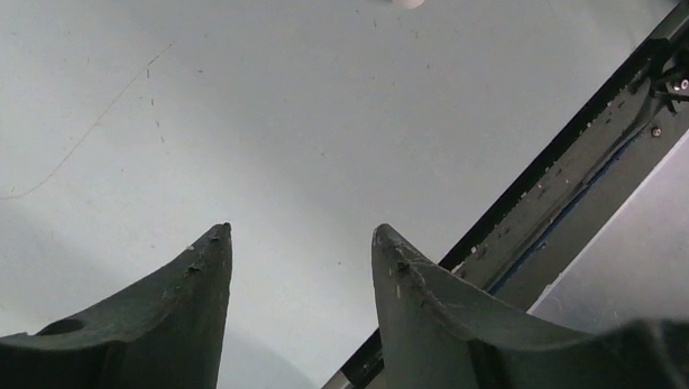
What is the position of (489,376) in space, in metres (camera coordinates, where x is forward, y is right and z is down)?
(0.057, 0.016, 0.021)

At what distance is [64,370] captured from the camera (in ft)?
0.152

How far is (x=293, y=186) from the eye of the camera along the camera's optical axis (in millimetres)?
386

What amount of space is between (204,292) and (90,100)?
0.251 metres

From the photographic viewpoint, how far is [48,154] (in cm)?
29.9

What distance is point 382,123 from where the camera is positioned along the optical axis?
1.333 feet

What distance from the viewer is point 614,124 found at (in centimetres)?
53.1

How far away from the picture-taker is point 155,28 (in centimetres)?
30.6

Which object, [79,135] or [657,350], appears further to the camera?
[79,135]

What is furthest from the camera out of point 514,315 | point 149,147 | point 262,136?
point 262,136

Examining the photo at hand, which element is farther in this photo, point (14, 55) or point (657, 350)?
point (14, 55)

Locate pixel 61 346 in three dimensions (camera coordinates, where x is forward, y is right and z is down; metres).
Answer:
(0.047, -0.029, 0.015)

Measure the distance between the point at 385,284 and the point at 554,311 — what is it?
1.698 ft

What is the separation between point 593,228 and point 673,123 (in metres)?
0.154

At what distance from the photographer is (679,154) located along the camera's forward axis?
1.957 ft

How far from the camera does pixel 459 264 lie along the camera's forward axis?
1.610 ft

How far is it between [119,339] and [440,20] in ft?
1.292

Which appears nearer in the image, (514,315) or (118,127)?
(514,315)

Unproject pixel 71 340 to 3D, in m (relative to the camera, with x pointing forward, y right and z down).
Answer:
(0.060, -0.035, 0.019)

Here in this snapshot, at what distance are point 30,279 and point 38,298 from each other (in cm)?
1.6

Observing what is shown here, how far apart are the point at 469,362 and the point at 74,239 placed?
32.8cm

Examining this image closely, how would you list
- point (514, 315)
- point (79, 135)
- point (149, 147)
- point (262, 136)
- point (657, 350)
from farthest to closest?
point (262, 136)
point (149, 147)
point (79, 135)
point (514, 315)
point (657, 350)

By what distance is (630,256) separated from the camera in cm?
60.8
